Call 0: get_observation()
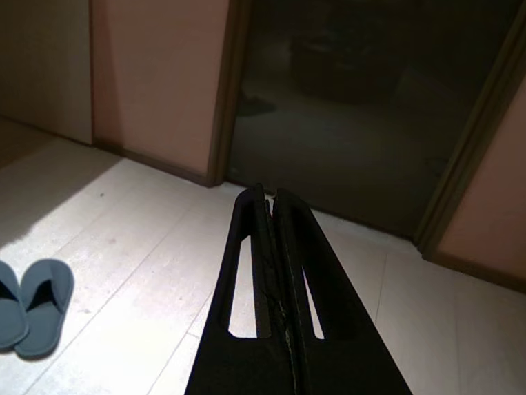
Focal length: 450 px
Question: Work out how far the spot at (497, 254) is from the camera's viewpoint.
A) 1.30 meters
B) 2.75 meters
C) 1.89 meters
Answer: A) 1.30 meters

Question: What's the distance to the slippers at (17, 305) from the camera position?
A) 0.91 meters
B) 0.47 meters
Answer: A) 0.91 meters

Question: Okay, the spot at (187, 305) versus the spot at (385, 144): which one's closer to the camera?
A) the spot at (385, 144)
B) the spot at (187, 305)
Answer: B) the spot at (187, 305)

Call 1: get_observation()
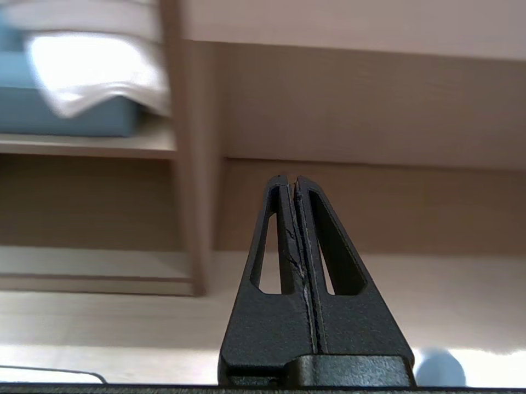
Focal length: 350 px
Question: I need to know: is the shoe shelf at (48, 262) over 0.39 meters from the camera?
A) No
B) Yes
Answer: B) Yes

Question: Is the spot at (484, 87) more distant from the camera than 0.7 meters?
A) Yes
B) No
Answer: A) Yes

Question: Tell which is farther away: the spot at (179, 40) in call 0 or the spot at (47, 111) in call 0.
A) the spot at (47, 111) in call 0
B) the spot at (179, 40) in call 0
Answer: A) the spot at (47, 111) in call 0

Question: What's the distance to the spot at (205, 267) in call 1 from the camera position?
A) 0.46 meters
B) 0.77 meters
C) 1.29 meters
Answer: B) 0.77 meters

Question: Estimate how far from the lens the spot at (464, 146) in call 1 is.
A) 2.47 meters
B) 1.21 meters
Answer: B) 1.21 meters

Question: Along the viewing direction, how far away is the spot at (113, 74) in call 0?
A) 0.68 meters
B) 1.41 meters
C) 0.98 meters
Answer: B) 1.41 meters

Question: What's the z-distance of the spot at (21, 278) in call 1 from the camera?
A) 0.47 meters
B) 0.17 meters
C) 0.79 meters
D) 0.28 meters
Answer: C) 0.79 meters

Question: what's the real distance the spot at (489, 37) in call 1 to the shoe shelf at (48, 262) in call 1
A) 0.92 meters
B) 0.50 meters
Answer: A) 0.92 meters

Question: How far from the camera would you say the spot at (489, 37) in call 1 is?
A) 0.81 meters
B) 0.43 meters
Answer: B) 0.43 meters

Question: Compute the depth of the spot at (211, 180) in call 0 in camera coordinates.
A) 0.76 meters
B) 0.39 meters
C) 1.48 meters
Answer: C) 1.48 meters

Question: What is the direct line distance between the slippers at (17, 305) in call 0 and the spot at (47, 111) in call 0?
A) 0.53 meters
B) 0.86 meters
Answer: B) 0.86 meters

